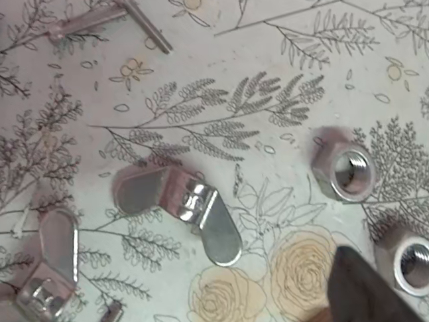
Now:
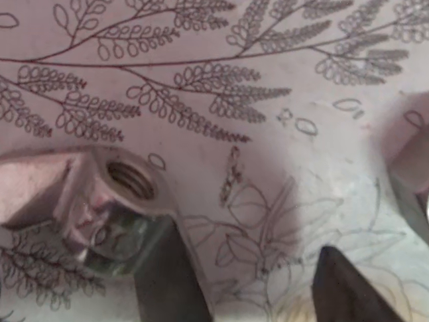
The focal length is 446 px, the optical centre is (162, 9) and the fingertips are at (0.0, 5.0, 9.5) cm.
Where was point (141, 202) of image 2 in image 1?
[203, 183]
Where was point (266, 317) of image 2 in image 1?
[265, 262]
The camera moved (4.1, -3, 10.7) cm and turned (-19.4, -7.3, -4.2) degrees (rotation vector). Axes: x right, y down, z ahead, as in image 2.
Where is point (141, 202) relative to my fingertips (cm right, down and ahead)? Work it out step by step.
In image 1: (203, 183)
Lens distortion: small
Without the rotation = (203, 183) rotated by (19.4, 7.3, 4.2) degrees = (250, 30)
Disparity in y = 30 - 202 = -172 px
Pixels from centre = 30 - 9 = 21 px
Depth = (focal length * move down - pixels from centre * move ahead) / disparity = (446 * (-3) - 21 * 10.7) / (-172) = (-1338 - 224.7) / (-172) = -1562.7 / (-172) = 9.1 cm
Right of the camera: about -0.4 cm
Down from the camera: about 3.7 cm
From the fingertips = (right, down, depth) - fingertips = (-0.4, 3.7, 9.1) - (0.0, 5.0, 9.5) = (-0.4, -1.3, -0.4) cm
Would closing now pinch that exact spot? maybe
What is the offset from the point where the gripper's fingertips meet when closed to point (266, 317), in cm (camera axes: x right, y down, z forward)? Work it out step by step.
In image 1: (265, 262)
Lens distortion: small
Without the rotation = (265, 262) rotated by (19.4, 7.3, 4.2) degrees = (299, 102)
Disparity in y = 102 - 317 = -215 px
Pixels from centre = 102 - 9 = 93 px
Depth = (focal length * move down - pixels from centre * move ahead) / disparity = (446 * (-3) - 93 * 10.7) / (-215) = (-1338 - 995.1) / (-215) = -2333.1 / (-215) = 10.9 cm
Right of the camera: about 2.5 cm
Down from the camera: about 7.0 cm
From the fingertips = (right, down, depth) - fingertips = (2.5, 7.0, 10.9) - (0.0, 5.0, 9.5) = (2.5, 2.0, 1.4) cm
Would closing now pinch that exact spot? no
